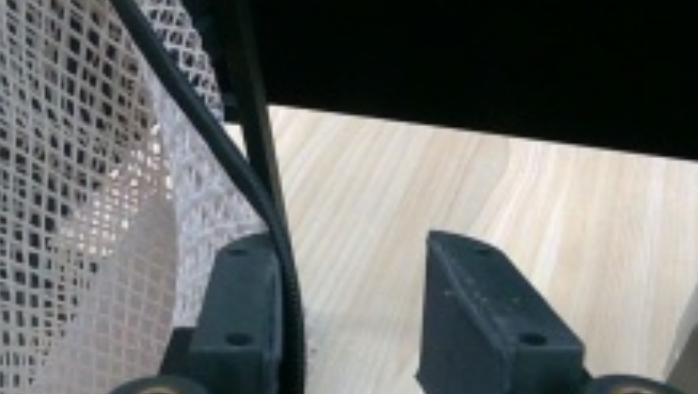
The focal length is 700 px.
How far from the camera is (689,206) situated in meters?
0.45

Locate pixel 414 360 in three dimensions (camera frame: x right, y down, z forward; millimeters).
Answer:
(34, 87, 368)

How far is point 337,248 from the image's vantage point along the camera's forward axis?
1.433ft

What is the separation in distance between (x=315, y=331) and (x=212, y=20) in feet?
0.60

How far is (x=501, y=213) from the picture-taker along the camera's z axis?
452 mm

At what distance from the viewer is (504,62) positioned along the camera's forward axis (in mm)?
812

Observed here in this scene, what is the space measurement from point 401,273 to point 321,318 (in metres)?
0.06

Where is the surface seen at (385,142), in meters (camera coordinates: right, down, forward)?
(0.026, -0.039, 0.518)

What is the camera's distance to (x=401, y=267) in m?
0.42

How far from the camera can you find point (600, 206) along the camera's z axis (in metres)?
0.45

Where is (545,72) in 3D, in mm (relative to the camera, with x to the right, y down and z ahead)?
(219, -139, 807)

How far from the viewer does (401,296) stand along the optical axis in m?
0.40

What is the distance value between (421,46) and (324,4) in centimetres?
12.1

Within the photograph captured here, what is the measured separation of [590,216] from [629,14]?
0.39 metres

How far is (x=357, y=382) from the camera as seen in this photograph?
35.8cm

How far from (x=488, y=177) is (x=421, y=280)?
0.10 meters

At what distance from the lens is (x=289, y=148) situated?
1.703ft
